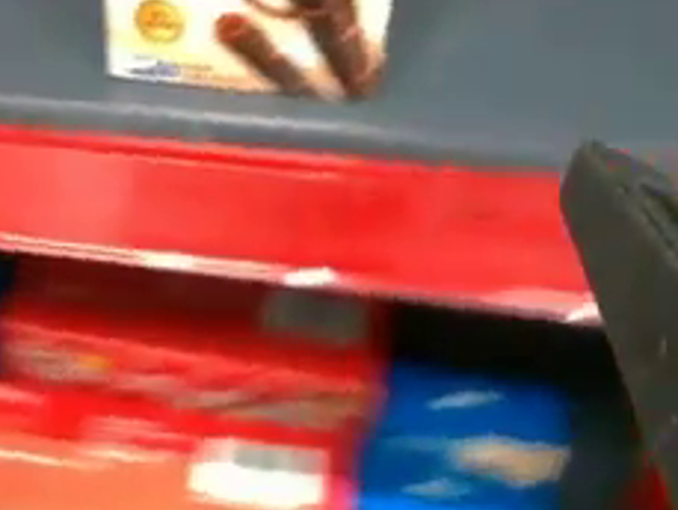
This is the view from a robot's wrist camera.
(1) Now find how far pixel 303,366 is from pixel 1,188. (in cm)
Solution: 29.8 cm.
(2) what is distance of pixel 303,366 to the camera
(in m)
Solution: 0.574 m.
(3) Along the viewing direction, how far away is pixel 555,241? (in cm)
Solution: 30.9 cm.
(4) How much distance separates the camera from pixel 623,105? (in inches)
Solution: 13.0 in.
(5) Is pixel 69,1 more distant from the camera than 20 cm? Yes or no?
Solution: Yes.
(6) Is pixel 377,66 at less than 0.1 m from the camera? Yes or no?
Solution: No.
